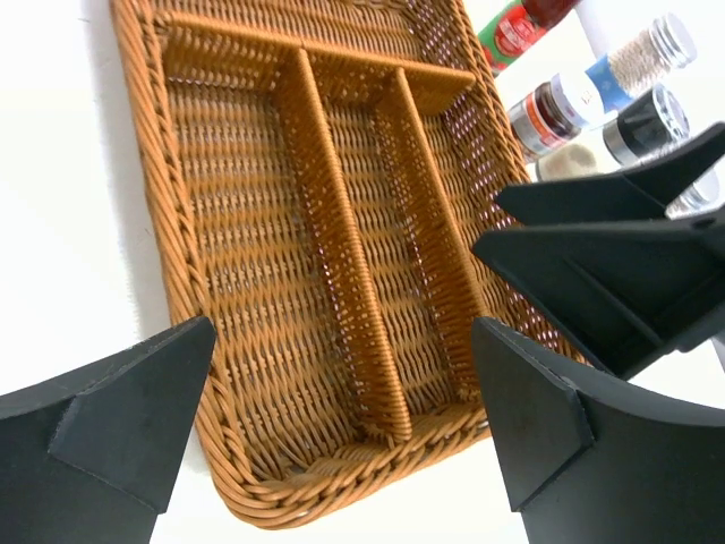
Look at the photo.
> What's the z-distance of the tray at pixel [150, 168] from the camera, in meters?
0.214 m
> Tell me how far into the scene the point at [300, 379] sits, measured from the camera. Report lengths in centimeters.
26.9 cm
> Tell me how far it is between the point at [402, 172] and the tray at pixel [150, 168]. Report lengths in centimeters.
19.0 cm
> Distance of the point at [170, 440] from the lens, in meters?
0.118 m
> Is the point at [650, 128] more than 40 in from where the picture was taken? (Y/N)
N
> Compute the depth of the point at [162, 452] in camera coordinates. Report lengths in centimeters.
11.4 cm
